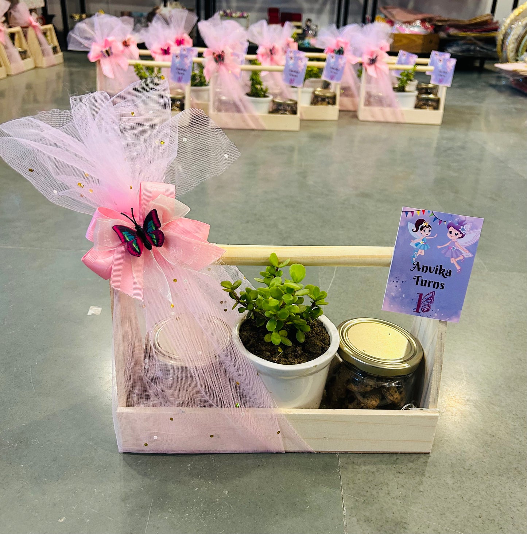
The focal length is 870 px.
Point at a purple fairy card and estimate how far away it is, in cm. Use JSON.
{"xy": [431, 264], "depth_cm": 71.2}
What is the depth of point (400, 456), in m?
0.751
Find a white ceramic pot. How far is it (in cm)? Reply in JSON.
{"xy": [295, 376], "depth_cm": 70.9}
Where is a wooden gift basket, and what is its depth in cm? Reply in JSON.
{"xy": [317, 421], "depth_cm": 73.1}
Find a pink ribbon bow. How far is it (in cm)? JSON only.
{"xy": [155, 259], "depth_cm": 69.0}
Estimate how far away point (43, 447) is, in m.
0.738
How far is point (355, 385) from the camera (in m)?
0.751
